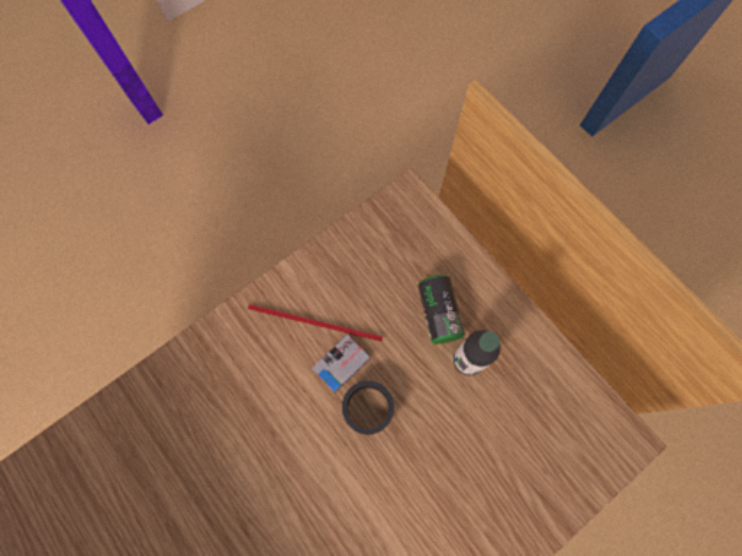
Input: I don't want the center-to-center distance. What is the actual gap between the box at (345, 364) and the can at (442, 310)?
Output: 119 mm
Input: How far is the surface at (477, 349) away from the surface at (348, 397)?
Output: 253 mm
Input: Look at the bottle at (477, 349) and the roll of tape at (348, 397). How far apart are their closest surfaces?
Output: 138 mm
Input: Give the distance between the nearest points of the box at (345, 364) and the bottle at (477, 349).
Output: 161 mm
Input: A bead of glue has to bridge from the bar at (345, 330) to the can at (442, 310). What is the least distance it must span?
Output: 88 mm
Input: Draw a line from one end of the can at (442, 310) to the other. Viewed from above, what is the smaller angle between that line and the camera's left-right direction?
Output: 79 degrees
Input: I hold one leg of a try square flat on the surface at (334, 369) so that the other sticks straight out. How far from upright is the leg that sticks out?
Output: 0 degrees
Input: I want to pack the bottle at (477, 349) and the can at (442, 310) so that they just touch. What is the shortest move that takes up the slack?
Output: 10 mm
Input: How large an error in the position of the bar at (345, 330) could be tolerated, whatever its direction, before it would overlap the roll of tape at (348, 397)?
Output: 83 mm
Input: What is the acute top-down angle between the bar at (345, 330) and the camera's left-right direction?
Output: 14 degrees
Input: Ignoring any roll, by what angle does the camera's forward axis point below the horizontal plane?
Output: 72 degrees
